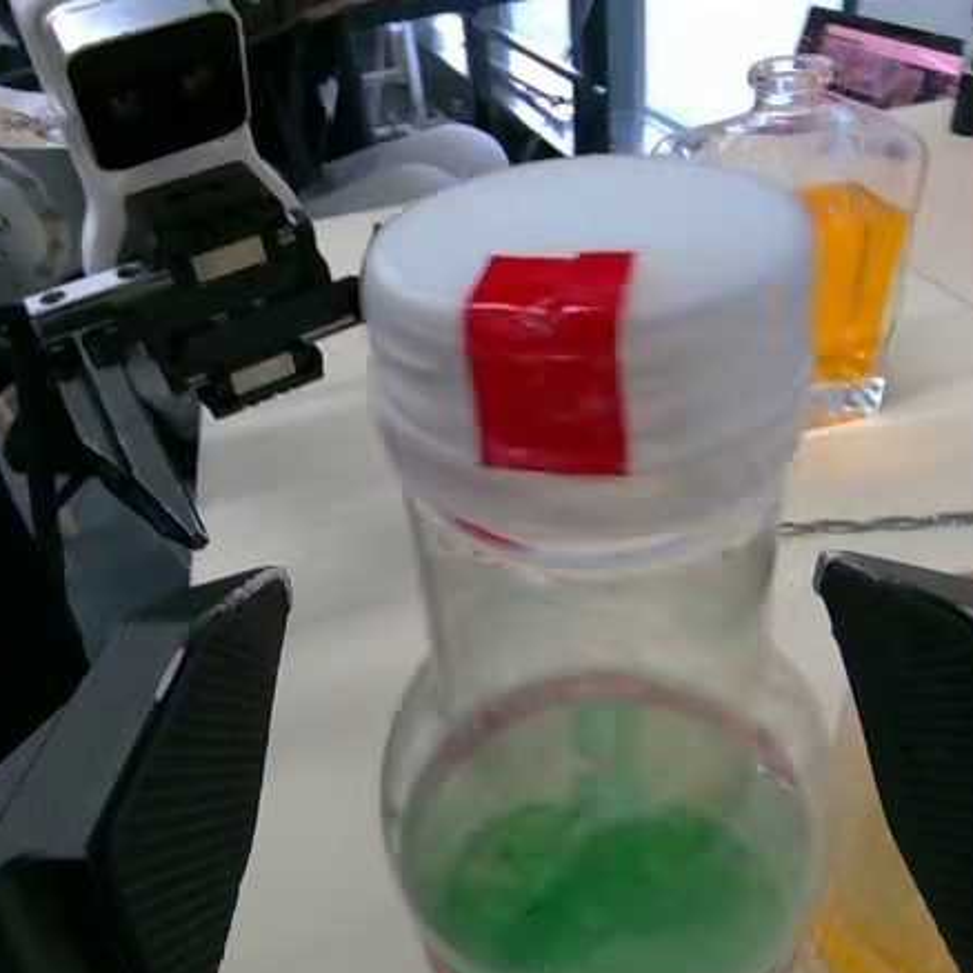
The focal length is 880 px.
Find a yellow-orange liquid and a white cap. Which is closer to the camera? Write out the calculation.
Yellow-orange liquid: at (860, 227), depth ≈ 32.2 cm
White cap: at (683, 343), depth ≈ 5.9 cm
Depths: 5.9 < 32.2
Closer: white cap
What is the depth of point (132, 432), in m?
0.208
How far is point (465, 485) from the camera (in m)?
0.068
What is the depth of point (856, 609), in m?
0.096
